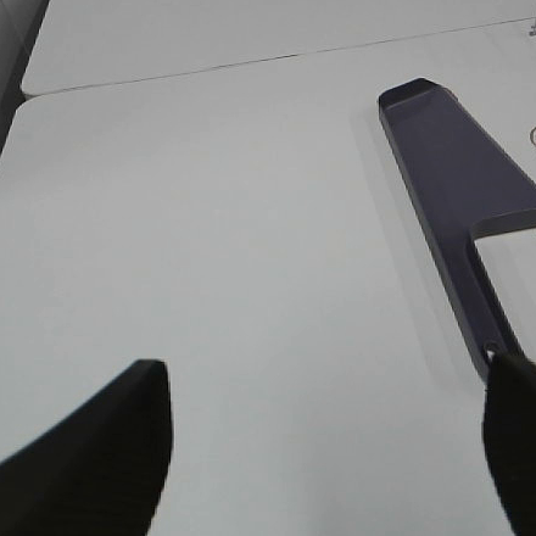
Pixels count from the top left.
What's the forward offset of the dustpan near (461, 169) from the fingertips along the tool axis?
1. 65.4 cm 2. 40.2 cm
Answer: 2.
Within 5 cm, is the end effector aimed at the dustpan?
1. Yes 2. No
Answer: 2.
